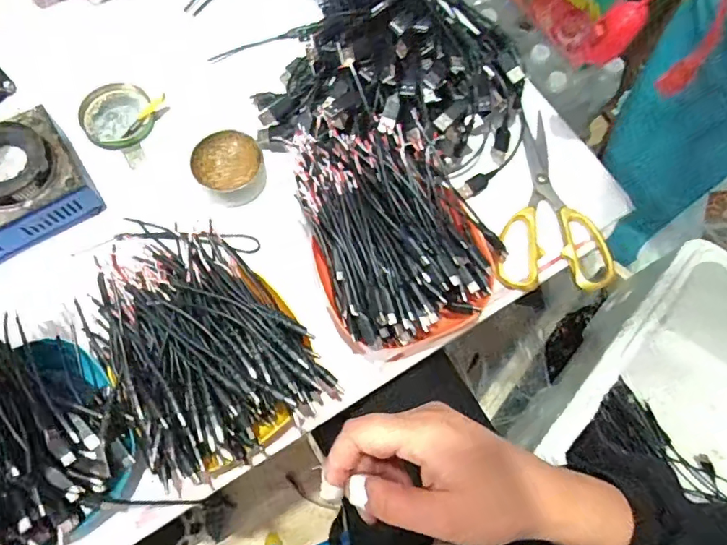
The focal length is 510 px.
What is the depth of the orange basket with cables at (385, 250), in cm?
41.8
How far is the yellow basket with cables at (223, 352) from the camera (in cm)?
38.2
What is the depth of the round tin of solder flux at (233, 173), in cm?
46.3
